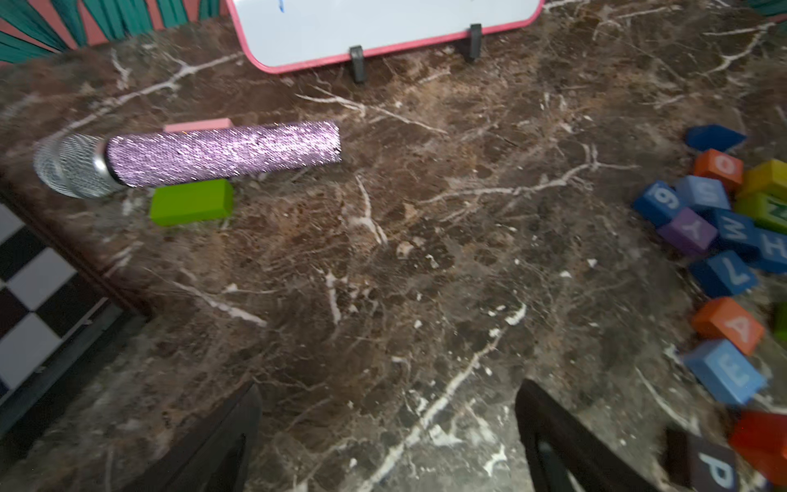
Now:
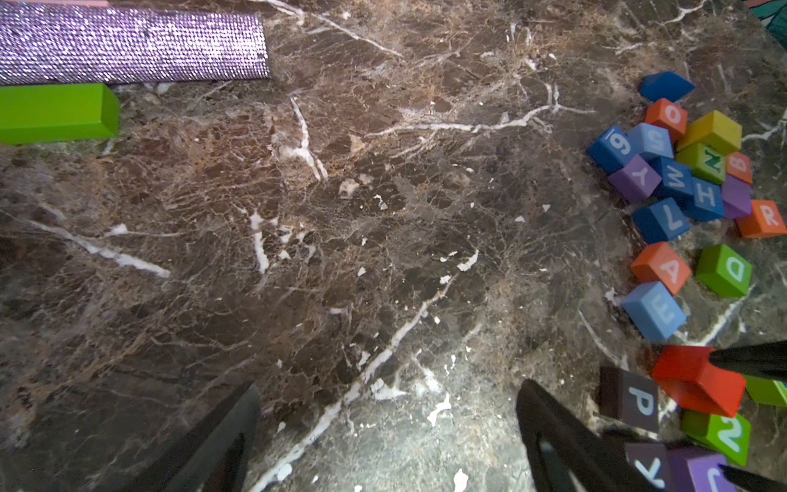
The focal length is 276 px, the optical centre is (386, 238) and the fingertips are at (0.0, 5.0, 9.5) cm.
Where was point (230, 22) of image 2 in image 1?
[314, 128]
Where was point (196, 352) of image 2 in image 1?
[285, 390]
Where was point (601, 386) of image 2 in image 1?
[669, 451]
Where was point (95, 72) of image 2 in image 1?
[221, 172]
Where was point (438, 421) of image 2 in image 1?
[494, 472]
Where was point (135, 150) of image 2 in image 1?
[243, 225]
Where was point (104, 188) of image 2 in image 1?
[222, 256]
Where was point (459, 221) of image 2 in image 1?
[505, 277]
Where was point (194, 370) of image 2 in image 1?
[284, 406]
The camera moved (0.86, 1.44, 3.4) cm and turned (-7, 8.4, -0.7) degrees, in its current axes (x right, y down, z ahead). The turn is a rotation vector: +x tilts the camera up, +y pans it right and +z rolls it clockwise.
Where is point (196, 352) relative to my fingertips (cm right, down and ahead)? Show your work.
Same point in image 1: (285, 390)
Lens distortion: small
Without the rotation = (285, 390) rotated by (7, -8.4, 0.7) degrees = (242, 355)
Shift in x = 242 − 196 = 46 px
Pixels from centre = 242 − 386 = -144 px
Depth = (focal length × move right − pixels from centre × move ahead) ÷ shift = (276 × 0.86 − (-144) × 3.4) ÷ 46 = (237.36 − (-489.6)) ÷ 46 = 726.96 ÷ 46 = 15.8 cm
Right of the camera ≈ -10.9 cm
Down from the camera ≈ 6.1 cm
From the fingertips = (right, down, depth) − fingertips = (-10.9, 6.1, 15.8) − (0.0, 5.0, 9.5) = (-10.9, 1.1, 6.3) cm
Between the fingers? no
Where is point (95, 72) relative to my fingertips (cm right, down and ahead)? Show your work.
Same point in image 1: (221, 172)
Lens distortion: small
Without the rotation = (221, 172) rotated by (7, -8.4, 0.7) degrees = (153, 123)
Shift in x = 153 − 95 = 58 px
Pixels from centre = 153 − 386 = -233 px
Depth = (focal length × move right − pixels from centre × move ahead) ÷ shift = (276 × 0.86 − (-233) × 3.4) ÷ 58 = (237.36 − (-792.2)) ÷ 58 = 1029.56 ÷ 58 = 17.8 cm
Right of the camera ≈ -18.8 cm
Down from the camera ≈ -10.1 cm
From the fingertips = (right, down, depth) − fingertips = (-18.8, -10.1, 17.8) − (0.0, 5.0, 9.5) = (-18.8, -15.1, 8.3) cm
Between the fingers? no
